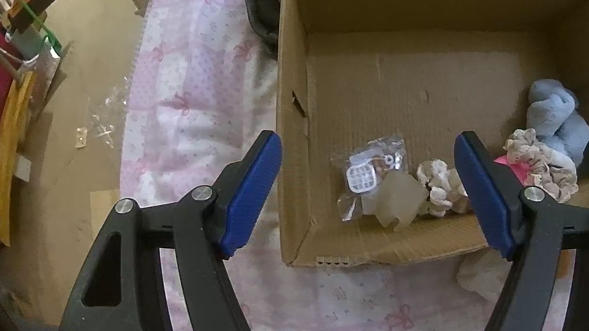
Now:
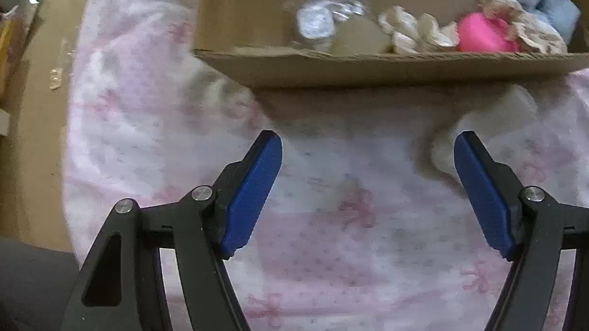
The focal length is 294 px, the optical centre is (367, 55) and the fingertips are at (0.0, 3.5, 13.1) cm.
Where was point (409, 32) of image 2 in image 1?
[442, 183]
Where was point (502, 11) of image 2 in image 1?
[523, 159]
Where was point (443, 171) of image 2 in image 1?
[467, 289]
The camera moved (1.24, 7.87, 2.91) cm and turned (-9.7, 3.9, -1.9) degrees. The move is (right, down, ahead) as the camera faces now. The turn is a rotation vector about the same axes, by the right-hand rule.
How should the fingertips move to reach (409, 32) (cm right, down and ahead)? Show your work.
In image 1: (442, 183)
Lens distortion: too large to triangulate
Estimated depth ≈ 18.9 cm
Right of the camera = (x - centre x) · depth / focal length = (409 - 367) · 18.9 / 294 = 2.7 cm
Down from the camera = (y - centre y) · depth / focal length = (32 - 55) · 18.9 / 294 = -1.5 cm
From the fingertips = (right, down, depth) - fingertips = (2.7, -1.5, 18.9) - (0.0, 3.5, 13.1) = (2.7, -5.0, 5.8) cm
Would the fingertips close on that exact spot? no
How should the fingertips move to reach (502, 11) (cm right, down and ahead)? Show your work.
In image 1: (523, 159)
Lens distortion: too large to triangulate
Estimated depth ≈ 18.0 cm
Right of the camera ≈ 9.0 cm
Down from the camera ≈ -3.0 cm
From the fingertips = (right, down, depth) - fingertips = (9.0, -3.0, 18.0) - (0.0, 3.5, 13.1) = (9.0, -6.5, 4.9) cm
Would the fingertips close on that exact spot? no
